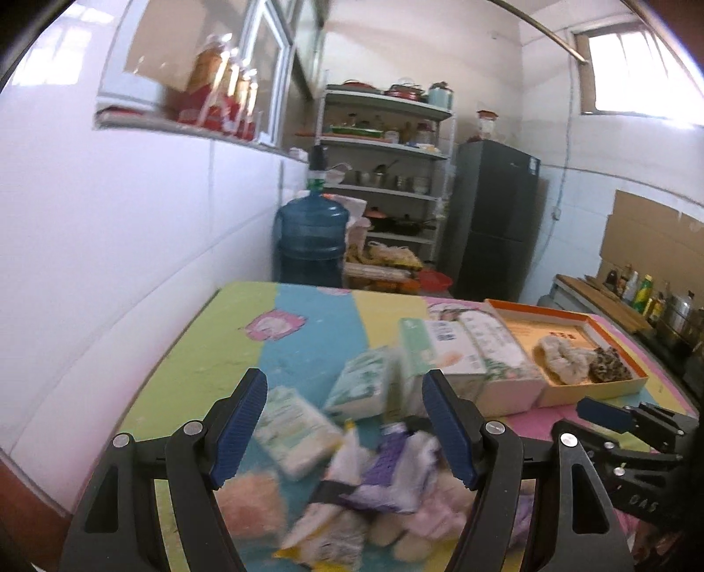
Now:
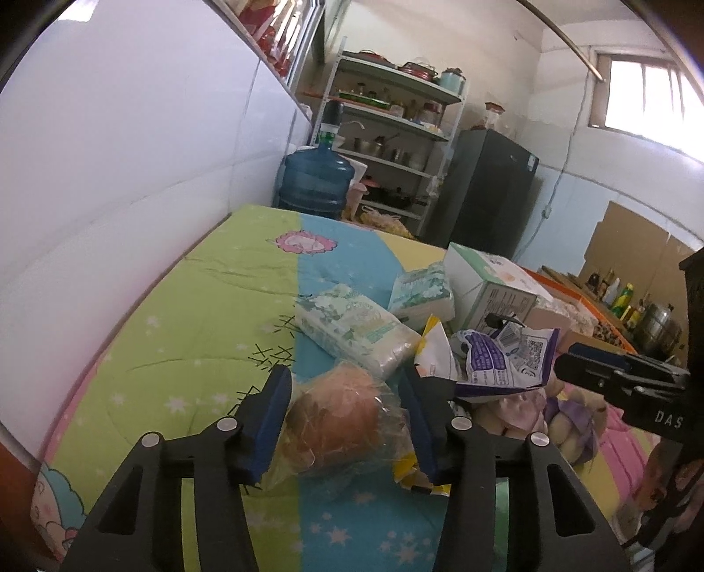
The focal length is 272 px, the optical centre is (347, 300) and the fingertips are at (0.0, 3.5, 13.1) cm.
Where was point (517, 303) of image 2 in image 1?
[462, 385]
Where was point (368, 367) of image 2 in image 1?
[283, 469]
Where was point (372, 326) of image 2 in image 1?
[293, 432]
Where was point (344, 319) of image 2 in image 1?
[271, 426]
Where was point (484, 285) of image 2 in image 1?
[412, 382]
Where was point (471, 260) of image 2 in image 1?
[413, 344]
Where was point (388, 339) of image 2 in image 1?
[304, 443]
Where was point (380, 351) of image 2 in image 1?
[295, 456]
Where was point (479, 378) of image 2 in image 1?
[363, 492]
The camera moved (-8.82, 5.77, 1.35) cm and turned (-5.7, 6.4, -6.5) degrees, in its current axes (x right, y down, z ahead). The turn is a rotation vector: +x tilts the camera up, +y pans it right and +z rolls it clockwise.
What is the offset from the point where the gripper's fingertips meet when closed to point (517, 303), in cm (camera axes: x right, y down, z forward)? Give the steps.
In image 1: (462, 385)
Lens distortion: too large to triangulate
Depth ≈ 20.9 cm
Right of the camera ≈ 15.2 cm
Down from the camera ≈ 0.2 cm
Offset = (right, down, depth) - fingertips = (15.2, 0.2, 20.9) - (0.0, 3.5, 13.1) = (15.2, -3.3, 7.8) cm
Would the fingertips close on that exact spot? no
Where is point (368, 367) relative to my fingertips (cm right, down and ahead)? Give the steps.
In image 1: (283, 469)
Lens distortion: too large to triangulate
Depth ≈ 15.4 cm
Right of the camera = (x - centre x) * depth / focal length = (368 - 347) * 15.4 / 272 = 1.2 cm
Down from the camera = (y - centre y) * depth / focal length = (367 - 300) * 15.4 / 272 = 3.8 cm
Offset = (right, down, depth) - fingertips = (1.2, 3.8, 15.4) - (0.0, 3.5, 13.1) = (1.2, 0.3, 2.3) cm
Would the fingertips close on that exact spot? no
